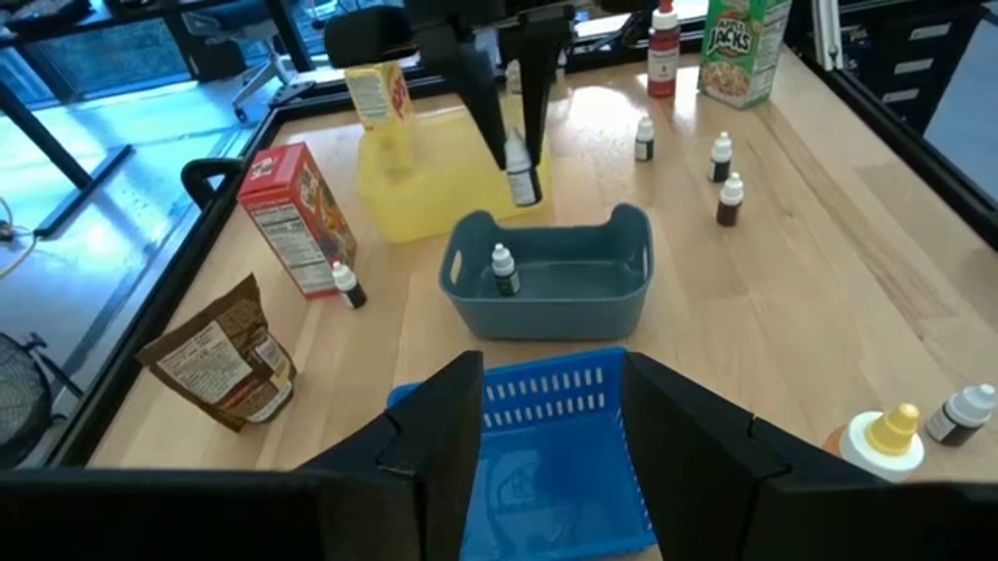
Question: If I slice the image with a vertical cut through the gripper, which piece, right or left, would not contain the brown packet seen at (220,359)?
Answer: right

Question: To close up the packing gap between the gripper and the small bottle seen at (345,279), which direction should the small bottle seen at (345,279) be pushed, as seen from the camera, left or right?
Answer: right

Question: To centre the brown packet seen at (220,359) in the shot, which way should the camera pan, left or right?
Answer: left

